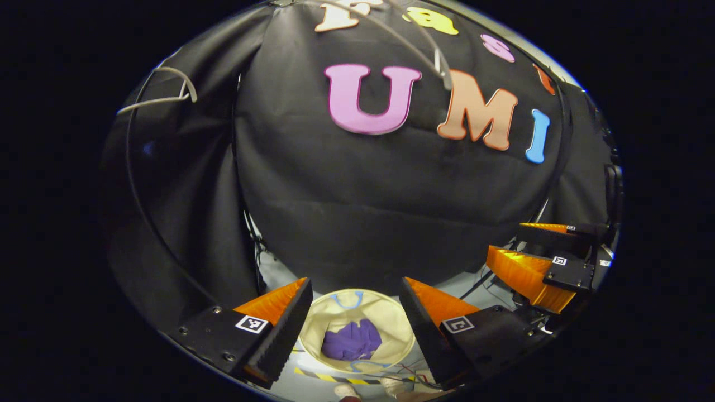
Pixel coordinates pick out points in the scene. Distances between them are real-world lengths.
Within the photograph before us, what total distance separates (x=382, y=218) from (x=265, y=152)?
0.493m

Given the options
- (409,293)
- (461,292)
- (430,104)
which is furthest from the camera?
(461,292)

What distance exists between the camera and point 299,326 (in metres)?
0.094

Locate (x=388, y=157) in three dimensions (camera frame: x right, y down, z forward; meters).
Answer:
(0.098, -0.168, 0.537)

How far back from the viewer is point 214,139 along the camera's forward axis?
415mm

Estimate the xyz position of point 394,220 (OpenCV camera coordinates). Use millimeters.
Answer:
(131, 64, 613)

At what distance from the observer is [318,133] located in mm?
520

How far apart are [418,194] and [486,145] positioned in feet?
1.051

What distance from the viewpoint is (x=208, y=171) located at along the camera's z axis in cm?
42.5

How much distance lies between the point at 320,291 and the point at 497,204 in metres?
0.906

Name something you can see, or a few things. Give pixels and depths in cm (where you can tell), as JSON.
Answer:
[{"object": "bare hanger", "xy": [447, 79]}, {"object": "laundry hamper", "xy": [385, 313]}, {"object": "purple garment", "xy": [352, 340]}, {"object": "black cloth wall", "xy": [390, 196], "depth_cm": 58.0}]

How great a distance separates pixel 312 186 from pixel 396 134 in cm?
33.0

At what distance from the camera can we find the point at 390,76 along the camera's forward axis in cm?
41.5

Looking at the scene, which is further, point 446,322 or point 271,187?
point 271,187

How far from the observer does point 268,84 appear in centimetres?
43.4

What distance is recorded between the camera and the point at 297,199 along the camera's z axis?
58.3 cm

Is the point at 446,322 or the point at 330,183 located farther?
the point at 330,183

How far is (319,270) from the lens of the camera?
0.695m
